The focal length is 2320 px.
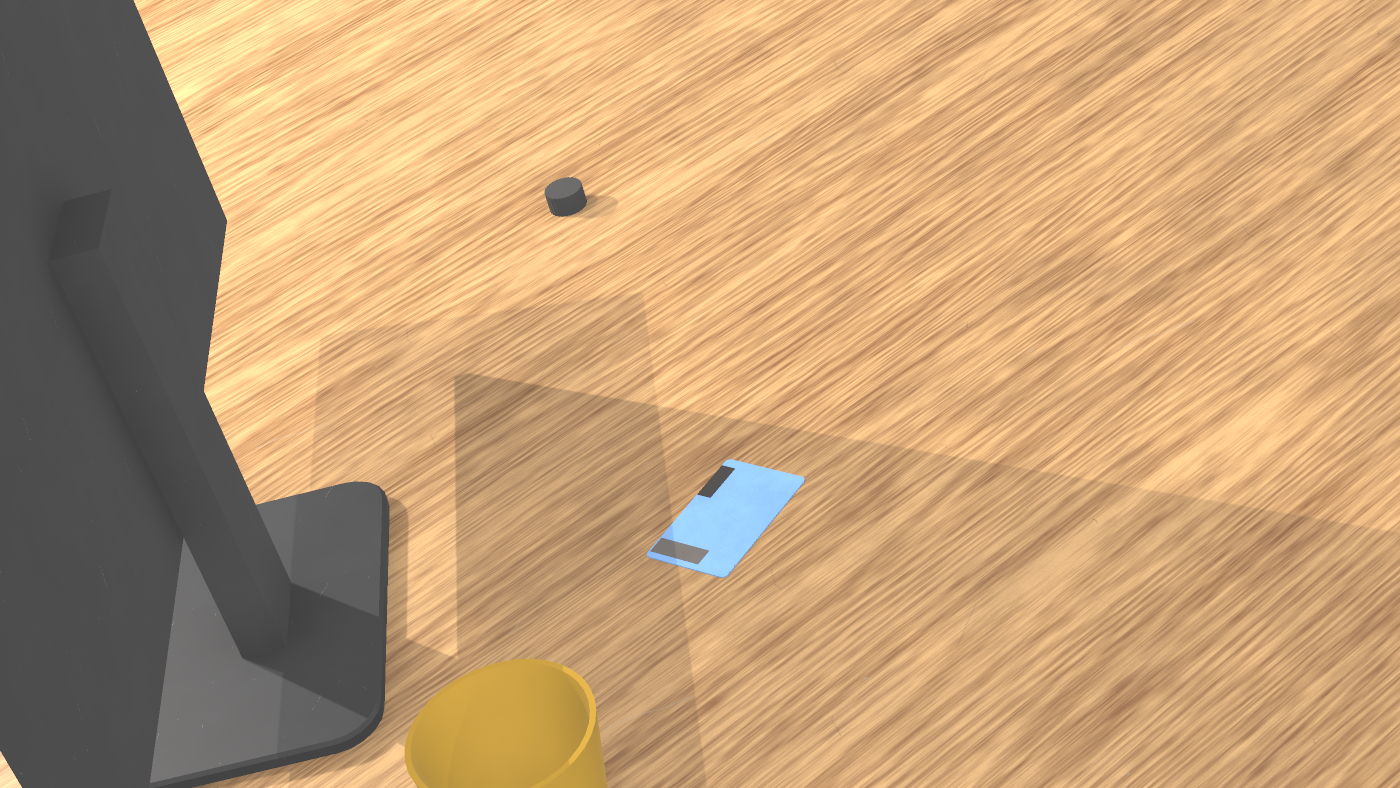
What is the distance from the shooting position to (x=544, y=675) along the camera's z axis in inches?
43.14

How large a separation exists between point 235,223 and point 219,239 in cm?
22.8

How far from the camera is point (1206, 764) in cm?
106.9

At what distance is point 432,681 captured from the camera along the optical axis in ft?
4.058

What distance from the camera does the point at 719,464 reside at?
4.349 feet

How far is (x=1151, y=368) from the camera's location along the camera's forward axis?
130.4 centimetres

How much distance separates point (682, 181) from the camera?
1576 mm

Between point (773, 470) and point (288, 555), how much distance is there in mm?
284

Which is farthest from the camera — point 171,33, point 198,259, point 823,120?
point 171,33

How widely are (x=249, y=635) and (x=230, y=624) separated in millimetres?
13

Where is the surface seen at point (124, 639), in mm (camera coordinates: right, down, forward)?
(-271, 116, 1093)

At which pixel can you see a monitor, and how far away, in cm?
(147, 456), 118.6 cm

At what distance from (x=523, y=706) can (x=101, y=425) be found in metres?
0.249

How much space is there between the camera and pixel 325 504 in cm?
136.5

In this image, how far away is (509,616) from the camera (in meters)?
1.264

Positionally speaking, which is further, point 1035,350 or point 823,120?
point 823,120

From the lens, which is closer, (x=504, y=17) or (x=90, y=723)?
(x=90, y=723)

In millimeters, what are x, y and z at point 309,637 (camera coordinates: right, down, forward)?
(-214, 134, 1273)
